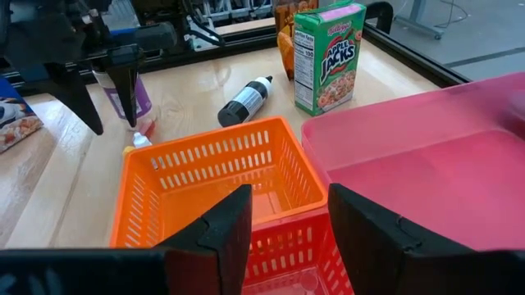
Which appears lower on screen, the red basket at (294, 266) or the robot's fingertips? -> In the photo, the red basket at (294, 266) appears lower than the robot's fingertips.
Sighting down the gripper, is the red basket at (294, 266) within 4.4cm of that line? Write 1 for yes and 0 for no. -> 0
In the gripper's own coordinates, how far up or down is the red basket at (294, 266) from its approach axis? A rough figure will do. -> Move the gripper 4in down.
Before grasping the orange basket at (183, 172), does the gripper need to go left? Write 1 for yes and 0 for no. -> 1
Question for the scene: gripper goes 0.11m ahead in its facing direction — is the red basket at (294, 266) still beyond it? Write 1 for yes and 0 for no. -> 0
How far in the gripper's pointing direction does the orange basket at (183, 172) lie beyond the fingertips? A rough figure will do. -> 6in ahead.
